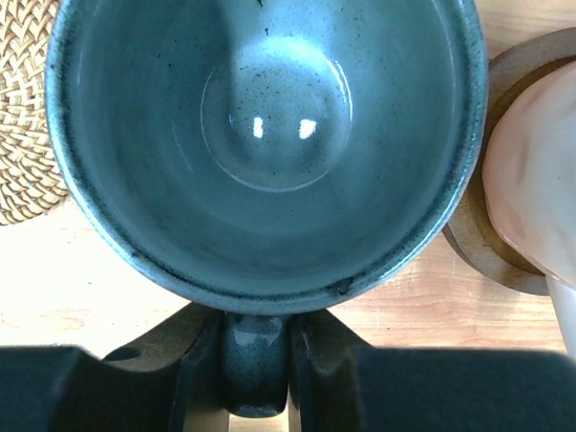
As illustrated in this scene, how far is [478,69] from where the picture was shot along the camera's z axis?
81 mm

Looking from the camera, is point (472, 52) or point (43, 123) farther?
point (43, 123)

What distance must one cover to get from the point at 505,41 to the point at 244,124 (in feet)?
0.390

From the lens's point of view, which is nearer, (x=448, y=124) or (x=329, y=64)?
(x=448, y=124)

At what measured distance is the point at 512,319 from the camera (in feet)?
0.626

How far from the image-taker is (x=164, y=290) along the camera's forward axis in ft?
0.577

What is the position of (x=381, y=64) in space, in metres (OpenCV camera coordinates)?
(0.023, -0.038, 0.102)

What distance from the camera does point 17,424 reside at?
2.9cm

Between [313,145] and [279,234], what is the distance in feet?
0.100

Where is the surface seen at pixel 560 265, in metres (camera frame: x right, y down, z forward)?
(0.085, 0.016, 0.128)

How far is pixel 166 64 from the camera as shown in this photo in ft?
0.345

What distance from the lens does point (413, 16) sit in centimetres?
8.8

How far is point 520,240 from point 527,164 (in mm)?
30

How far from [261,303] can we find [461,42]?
0.065 m

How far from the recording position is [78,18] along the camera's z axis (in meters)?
0.079

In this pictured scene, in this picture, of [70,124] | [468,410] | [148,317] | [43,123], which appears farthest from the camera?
[148,317]

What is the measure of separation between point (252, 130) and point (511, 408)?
0.102m

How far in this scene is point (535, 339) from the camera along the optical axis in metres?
0.194

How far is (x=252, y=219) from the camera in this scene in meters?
0.112

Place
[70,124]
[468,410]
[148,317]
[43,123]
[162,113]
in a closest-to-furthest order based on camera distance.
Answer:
[468,410]
[70,124]
[162,113]
[43,123]
[148,317]

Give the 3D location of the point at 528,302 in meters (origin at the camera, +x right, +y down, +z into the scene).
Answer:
(0.112, 0.040, 0.190)

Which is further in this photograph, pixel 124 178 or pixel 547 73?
pixel 547 73

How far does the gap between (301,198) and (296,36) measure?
0.045 meters
